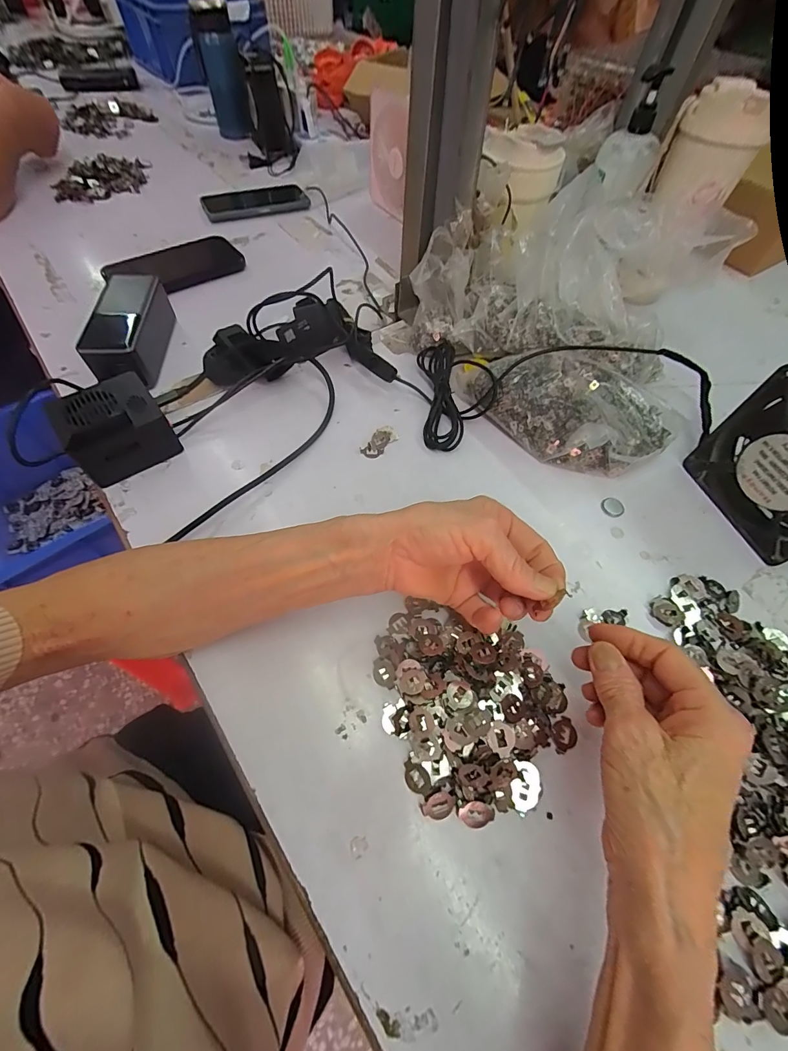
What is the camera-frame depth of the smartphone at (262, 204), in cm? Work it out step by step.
Edge pixels: (203, 211), (309, 197)
True size across the view ≈ 17.0 cm
Size in pixels = √((309 − 203)² + (211 − 197)²) = 107 px
Focal length ≈ 390 px
Distance from the camera = focal length × true size ÷ size in pixels = 390 × 17.0 ÷ 107 = 62.0 cm
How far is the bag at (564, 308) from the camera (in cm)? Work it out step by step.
Edge pixels: (604, 149), (602, 474)
True size across the view ≈ 31.6 cm
Size in pixels = √((604 − 602)² + (474 − 149)²) = 325 px
Distance from the camera = focal length × true size ÷ size in pixels = 390 × 31.6 ÷ 325 = 37.9 cm
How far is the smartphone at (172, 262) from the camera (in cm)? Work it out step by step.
Edge pixels: (105, 281), (233, 245)
True size across the view ≈ 17.4 cm
Size in pixels = √((233 − 105)² + (281 − 245)²) = 133 px
Distance from the camera = focal length × true size ÷ size in pixels = 390 × 17.4 ÷ 133 = 51.0 cm
